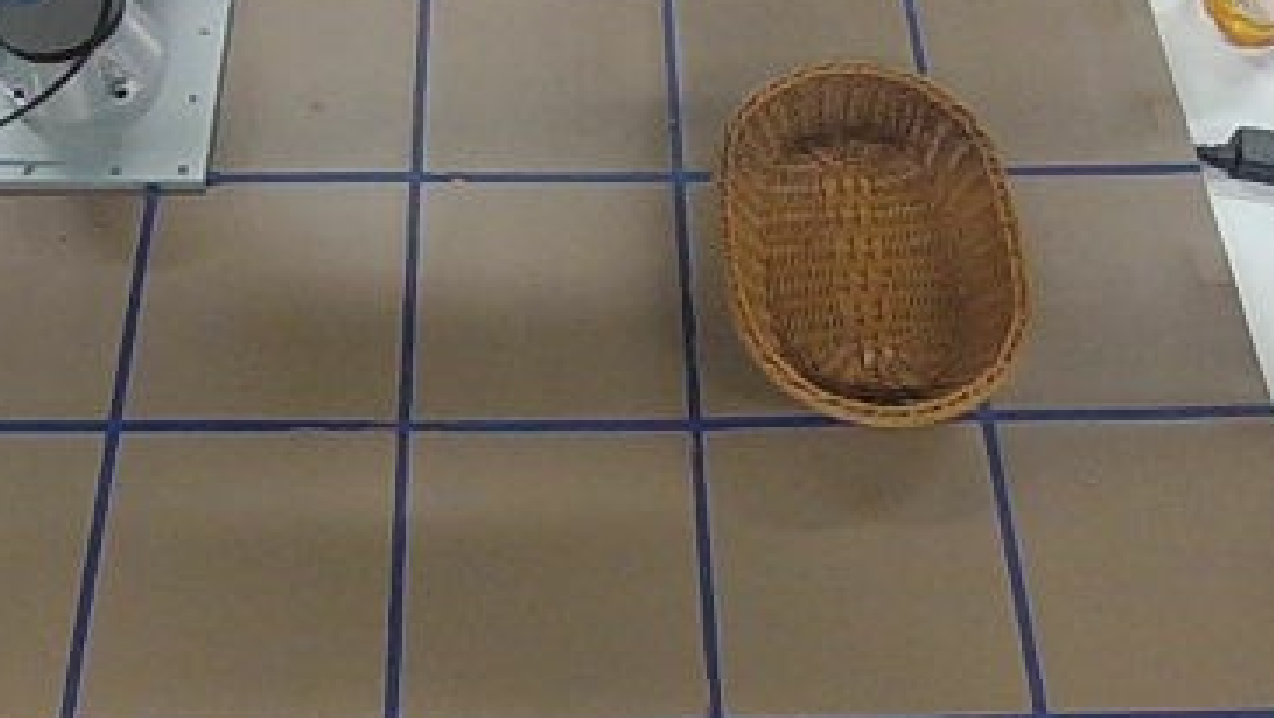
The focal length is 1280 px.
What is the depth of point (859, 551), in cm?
100.7
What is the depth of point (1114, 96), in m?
1.219
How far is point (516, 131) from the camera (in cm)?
120.5
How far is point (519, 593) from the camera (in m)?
0.995
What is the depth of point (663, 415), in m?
1.066
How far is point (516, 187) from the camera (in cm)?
117.7
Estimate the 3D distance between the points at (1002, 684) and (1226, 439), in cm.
29.1
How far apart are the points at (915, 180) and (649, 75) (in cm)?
26.7
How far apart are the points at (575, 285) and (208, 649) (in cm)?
42.0
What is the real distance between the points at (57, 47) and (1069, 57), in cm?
93.7
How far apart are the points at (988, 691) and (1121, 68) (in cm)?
61.6
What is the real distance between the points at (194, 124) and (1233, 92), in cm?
104.1
